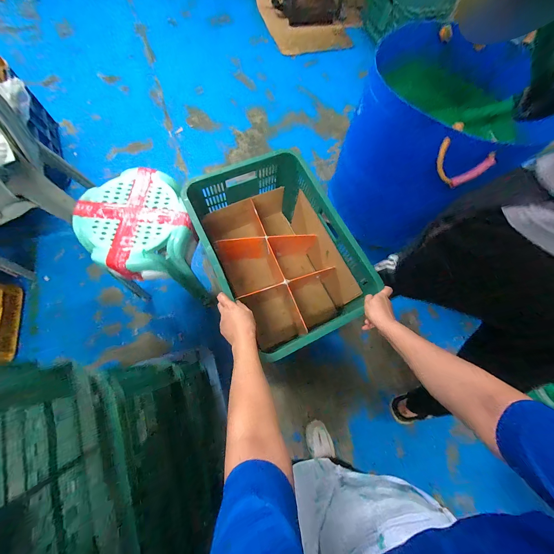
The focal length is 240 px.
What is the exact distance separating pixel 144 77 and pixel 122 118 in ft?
1.101

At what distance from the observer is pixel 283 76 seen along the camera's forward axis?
1665 millimetres

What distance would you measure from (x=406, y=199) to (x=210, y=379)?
37.31 inches

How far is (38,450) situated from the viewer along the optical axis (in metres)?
0.221

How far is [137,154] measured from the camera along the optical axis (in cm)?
137.9

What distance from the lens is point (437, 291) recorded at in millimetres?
566

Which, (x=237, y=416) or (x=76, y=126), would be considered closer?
(x=237, y=416)

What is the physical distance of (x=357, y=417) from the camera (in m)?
1.034

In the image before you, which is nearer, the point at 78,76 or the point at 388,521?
the point at 388,521

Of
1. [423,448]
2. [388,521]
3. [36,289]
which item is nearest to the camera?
[388,521]

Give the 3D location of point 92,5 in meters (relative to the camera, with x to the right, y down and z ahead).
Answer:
(-1.293, -1.899, 1.656)

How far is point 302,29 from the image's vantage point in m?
1.745

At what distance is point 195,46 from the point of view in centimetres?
167.0

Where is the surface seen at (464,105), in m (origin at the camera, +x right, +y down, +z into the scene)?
(0.708, -0.646, 0.891)

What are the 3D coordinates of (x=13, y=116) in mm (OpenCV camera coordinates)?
(-774, -472, 695)

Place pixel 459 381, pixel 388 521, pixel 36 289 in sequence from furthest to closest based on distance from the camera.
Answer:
pixel 36 289
pixel 388 521
pixel 459 381

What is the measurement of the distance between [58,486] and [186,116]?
171.8 cm

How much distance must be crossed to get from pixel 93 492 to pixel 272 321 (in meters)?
0.582

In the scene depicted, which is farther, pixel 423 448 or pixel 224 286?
pixel 423 448

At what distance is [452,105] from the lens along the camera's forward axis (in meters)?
0.948

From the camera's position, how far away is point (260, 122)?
4.841 ft

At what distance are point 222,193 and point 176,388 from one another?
22.01 inches

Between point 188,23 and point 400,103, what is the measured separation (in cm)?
195.8
